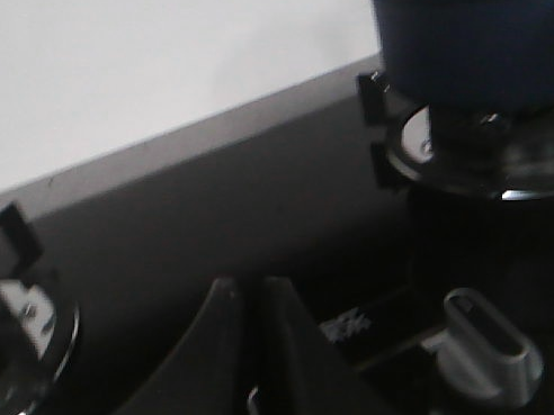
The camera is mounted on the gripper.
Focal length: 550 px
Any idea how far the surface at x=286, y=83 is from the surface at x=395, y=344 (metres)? 0.401 metres
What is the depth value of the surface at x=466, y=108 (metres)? 0.343 metres
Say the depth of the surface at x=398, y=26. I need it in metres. 0.338 metres
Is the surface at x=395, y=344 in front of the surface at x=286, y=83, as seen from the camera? yep
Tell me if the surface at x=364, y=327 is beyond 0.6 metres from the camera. nope
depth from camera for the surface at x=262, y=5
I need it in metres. 0.579 metres
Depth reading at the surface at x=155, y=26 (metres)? 0.541 metres
